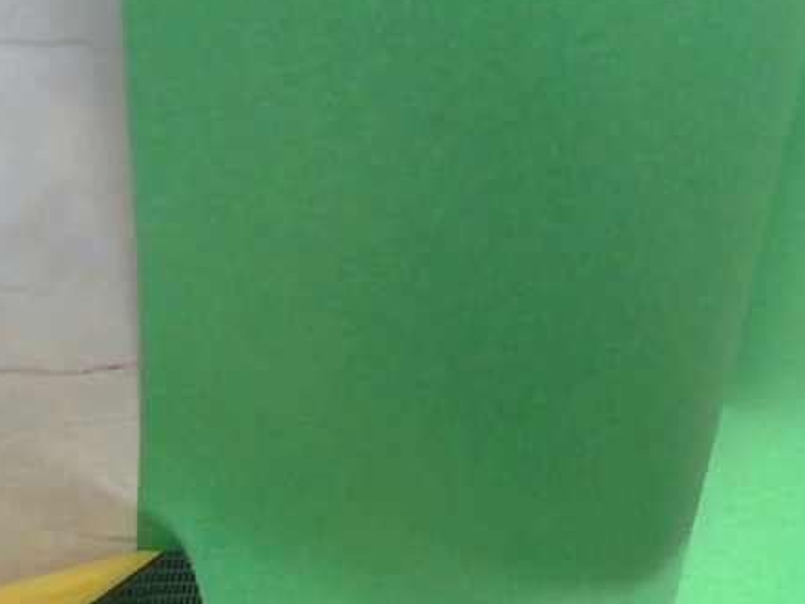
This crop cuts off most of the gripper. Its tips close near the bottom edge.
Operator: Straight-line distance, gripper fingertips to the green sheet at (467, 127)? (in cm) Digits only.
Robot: 5.8
